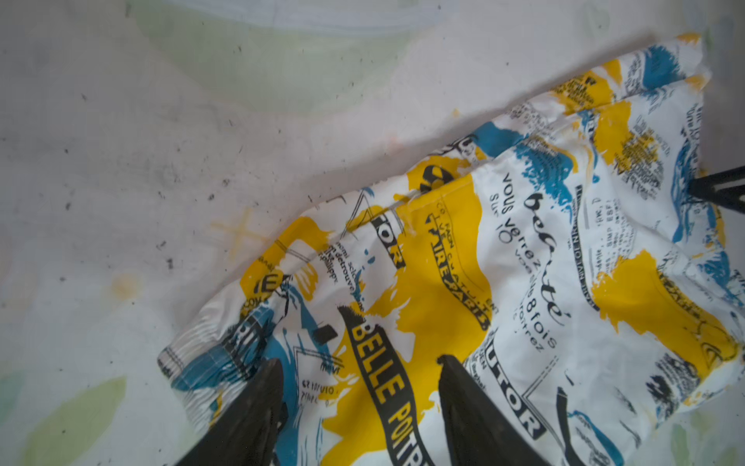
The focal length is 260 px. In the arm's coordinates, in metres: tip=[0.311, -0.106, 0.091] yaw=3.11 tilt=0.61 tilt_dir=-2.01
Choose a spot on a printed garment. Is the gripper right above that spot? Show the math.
Printed garment: at (536, 258)
Spot straight below the gripper: (341, 341)
Offset right in the picture ≈ 0.136 m
Offset up in the picture ≈ 0.036 m
Picture right, in the arm's axes = (cos(yaw), sin(yaw)) = (cos(3.11), sin(3.11)) = (-1.000, 0.032)
Picture up, in the arm's axes = (-sin(yaw), cos(yaw)) = (-0.032, -1.000)
Move = offset right × picture right + offset up × picture up = 0.136 × (-1.000, 0.032) + 0.036 × (-0.032, -1.000) = (-0.137, -0.032) m
New position = tip + move = (0.311, -0.106) + (-0.137, -0.032) = (0.174, -0.138) m
Distance to move = √((-0.137)² + (-0.032)²) = 0.141 m
Lined up (within 0.02 m)? 0.141 ≥ 0.02, so no
